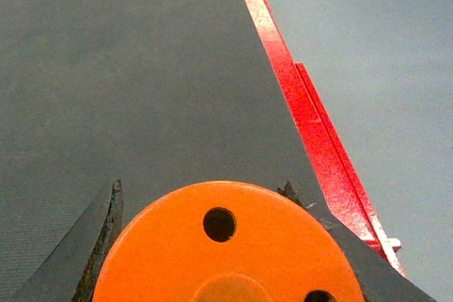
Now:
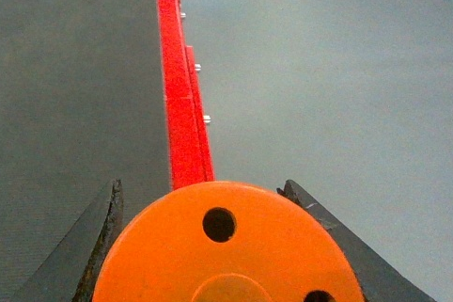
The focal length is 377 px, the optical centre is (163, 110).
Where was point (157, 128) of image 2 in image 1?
[299, 155]
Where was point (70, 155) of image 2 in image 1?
hidden
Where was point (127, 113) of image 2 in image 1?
[260, 138]
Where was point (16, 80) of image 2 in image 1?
[127, 100]
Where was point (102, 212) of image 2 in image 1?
on the gripper
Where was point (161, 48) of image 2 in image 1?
[271, 64]
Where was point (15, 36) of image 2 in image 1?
[110, 50]
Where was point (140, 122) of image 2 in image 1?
[278, 149]
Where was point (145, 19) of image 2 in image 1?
[243, 32]
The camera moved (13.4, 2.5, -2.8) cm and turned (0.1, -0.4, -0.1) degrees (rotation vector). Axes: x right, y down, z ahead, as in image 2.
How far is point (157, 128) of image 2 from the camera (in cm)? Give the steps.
In image 1: (299, 155)
Lens distortion: small
With the camera's turn undone = (299, 155) rotated by (-0.1, 0.4, 0.1) degrees = (302, 156)
Disparity in x = 302 - 157 = 145 px
Pixels from centre = 302 - 163 = 139 px
Depth = (focal length × move right - pixels from centre × move ahead) / disparity = (377 × 13.4 - 139 × (-2.8)) / 145 = (5051.8 - (-389.2)) / 145 = 5441 / 145 = 37.5 cm
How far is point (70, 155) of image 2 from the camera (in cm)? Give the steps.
In image 1: hidden, so can't triangulate
Depth ≈ 35.0 cm
